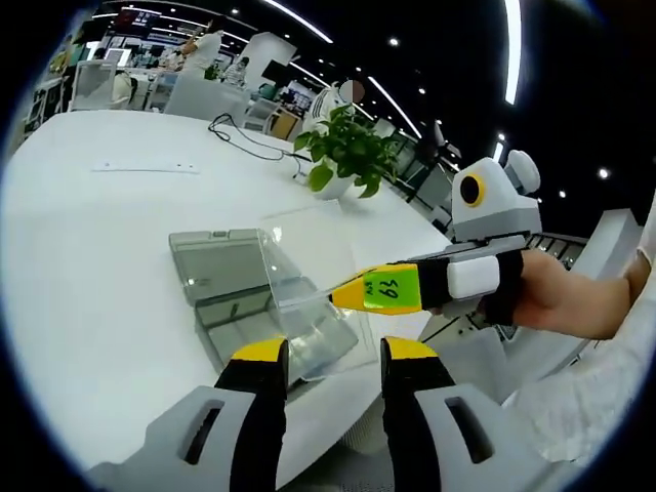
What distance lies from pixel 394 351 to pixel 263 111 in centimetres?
314.9

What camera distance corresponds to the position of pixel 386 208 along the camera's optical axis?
3.689 feet

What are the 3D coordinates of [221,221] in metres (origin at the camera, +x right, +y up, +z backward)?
(-0.200, 0.042, -0.355)

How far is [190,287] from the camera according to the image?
197 millimetres

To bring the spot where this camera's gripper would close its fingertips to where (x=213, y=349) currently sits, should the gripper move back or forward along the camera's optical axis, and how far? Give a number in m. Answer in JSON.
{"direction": "forward", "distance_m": 0.036}

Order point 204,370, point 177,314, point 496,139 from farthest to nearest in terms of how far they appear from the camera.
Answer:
point 496,139, point 177,314, point 204,370

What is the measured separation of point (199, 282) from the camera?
0.212 m

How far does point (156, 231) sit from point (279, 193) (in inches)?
14.47

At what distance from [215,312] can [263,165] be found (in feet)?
1.986

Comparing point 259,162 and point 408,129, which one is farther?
point 408,129

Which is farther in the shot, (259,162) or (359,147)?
(259,162)

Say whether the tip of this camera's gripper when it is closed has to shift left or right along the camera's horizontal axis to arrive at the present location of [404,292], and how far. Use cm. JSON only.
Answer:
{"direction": "right", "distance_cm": 3.4}

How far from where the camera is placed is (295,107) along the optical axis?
4.520 m

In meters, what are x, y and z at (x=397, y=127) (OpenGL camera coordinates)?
(1.749, 3.153, -5.005)

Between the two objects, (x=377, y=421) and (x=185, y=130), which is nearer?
(x=377, y=421)

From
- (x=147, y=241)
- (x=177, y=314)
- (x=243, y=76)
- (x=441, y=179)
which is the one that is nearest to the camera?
(x=177, y=314)

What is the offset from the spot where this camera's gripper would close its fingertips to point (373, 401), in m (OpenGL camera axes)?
(0.052, -0.152, -0.116)

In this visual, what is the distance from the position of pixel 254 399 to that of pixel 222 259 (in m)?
0.243

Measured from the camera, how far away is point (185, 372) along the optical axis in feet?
0.486

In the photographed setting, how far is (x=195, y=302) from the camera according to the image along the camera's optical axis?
17.9 cm

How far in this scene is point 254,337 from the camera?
22.8cm

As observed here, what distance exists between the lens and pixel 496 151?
333.8 centimetres

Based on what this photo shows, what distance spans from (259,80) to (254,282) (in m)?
4.398

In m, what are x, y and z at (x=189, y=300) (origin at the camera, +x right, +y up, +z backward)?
(-0.146, -0.057, -0.180)

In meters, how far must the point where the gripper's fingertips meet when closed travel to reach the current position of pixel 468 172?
0.162

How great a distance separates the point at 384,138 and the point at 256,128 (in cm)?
262.6

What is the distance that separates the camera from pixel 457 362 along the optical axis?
248 mm
